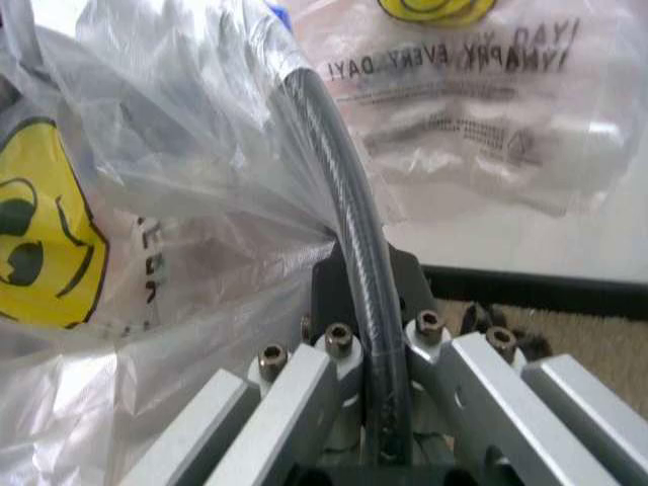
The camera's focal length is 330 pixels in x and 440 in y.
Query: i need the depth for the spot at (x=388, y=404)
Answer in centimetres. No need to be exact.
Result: 9 cm
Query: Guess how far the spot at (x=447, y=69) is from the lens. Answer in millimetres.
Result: 358 mm
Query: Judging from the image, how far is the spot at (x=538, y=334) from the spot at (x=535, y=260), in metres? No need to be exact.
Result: 0.08 m
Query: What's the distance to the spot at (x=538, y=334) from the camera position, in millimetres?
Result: 469 mm
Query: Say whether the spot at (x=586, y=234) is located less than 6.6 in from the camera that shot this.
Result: No
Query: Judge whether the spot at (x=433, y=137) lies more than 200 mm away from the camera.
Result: Yes
